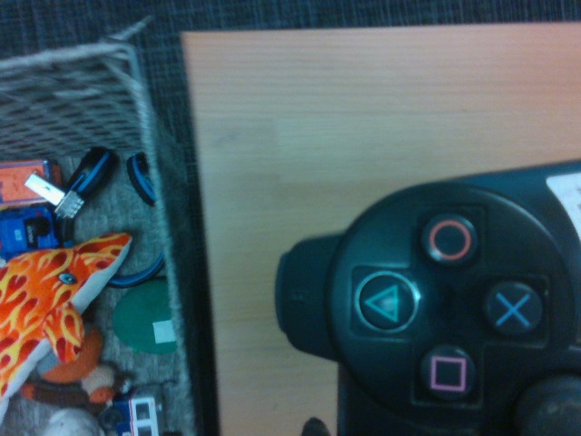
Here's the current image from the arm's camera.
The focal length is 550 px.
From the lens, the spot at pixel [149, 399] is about 26.7 in away.
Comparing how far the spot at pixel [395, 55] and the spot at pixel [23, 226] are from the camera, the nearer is the spot at pixel [395, 55].
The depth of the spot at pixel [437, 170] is 10.0 in.
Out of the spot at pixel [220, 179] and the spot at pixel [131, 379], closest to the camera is the spot at pixel [220, 179].
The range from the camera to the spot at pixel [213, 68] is 9.7 in.
